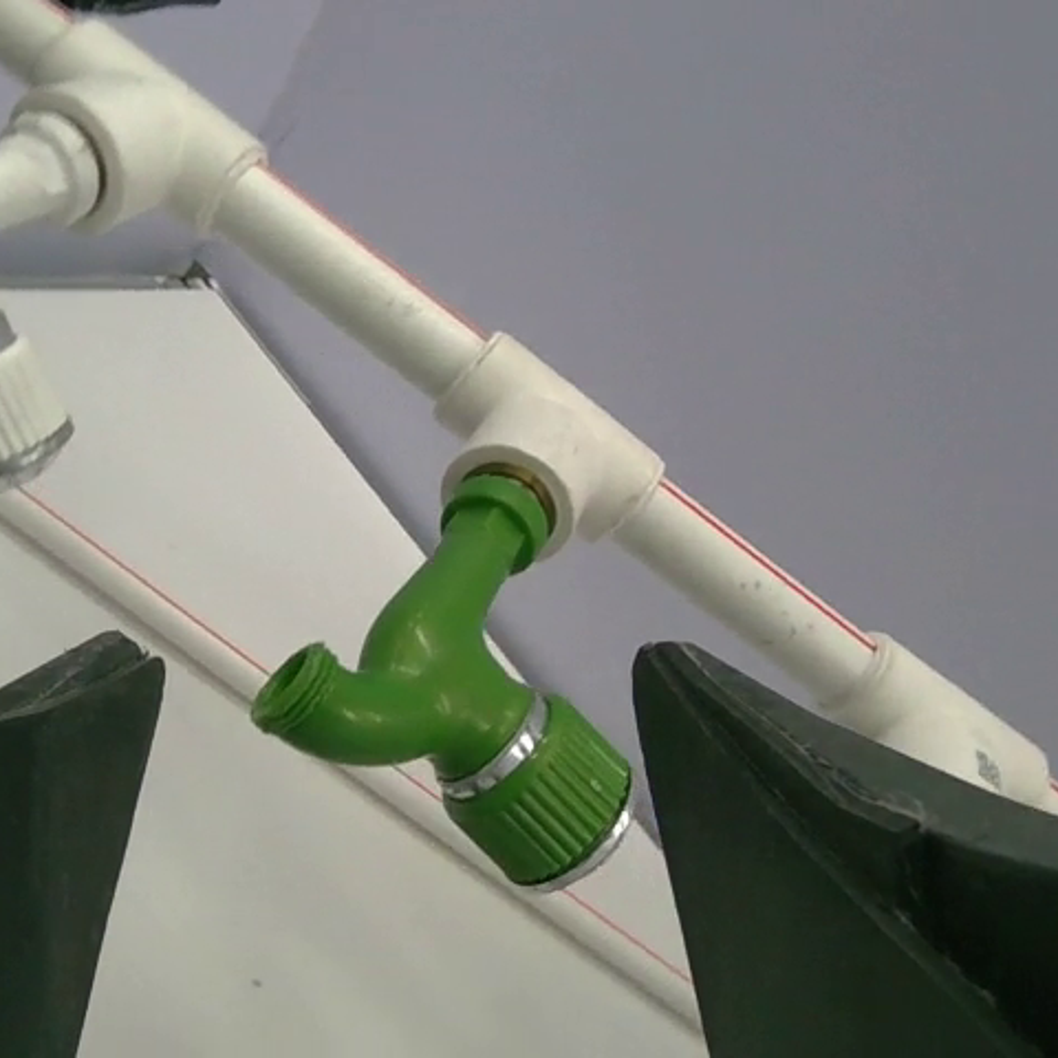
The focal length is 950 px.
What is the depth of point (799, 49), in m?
0.593
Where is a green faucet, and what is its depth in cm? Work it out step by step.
Pixel: (433, 704)
Edge pixels: (390, 602), (622, 831)
Size in the image = sqrt((622 - 390)^2 + (831 - 602)^2) = 326 px
Actual size ≈ 6.9 cm
Depth = focal length * actual size / size in the image = 950 * 6.9 / 326 = 20.1 cm
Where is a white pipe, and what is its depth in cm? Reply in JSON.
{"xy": [29, 519], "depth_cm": 62.6}
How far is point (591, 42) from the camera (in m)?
0.683
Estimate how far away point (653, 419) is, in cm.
70.3
